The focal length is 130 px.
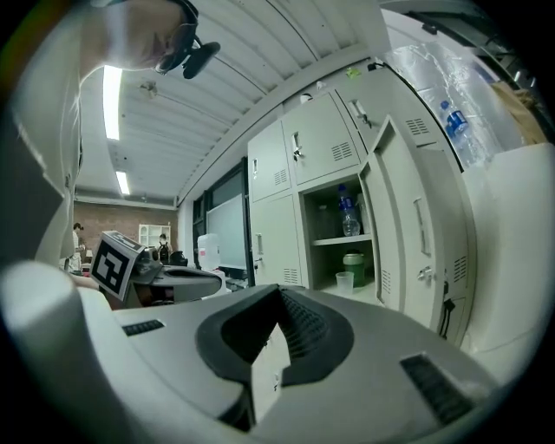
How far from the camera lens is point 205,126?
154.6cm

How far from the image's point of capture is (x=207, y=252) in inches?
57.30

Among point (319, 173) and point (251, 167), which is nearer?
point (319, 173)

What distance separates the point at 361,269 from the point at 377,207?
0.272 metres

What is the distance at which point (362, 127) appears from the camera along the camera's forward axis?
14.03 inches

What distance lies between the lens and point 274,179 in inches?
24.64

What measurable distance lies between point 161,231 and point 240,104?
418.1cm

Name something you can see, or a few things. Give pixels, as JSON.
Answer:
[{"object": "locker door", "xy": [414, 234]}]

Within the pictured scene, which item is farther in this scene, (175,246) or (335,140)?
(175,246)

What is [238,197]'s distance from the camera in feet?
6.976

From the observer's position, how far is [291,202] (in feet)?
1.820

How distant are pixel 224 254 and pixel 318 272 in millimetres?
2158

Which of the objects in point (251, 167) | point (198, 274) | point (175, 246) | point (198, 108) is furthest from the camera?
point (175, 246)

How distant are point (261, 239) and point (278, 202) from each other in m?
0.209

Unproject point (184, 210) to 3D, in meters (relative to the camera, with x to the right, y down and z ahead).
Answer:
(-2.740, -0.284, 3.346)

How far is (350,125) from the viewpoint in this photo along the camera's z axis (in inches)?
15.72

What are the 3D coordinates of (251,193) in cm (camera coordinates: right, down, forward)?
(-15.0, -15.0, 73.0)

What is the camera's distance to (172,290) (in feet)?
0.456
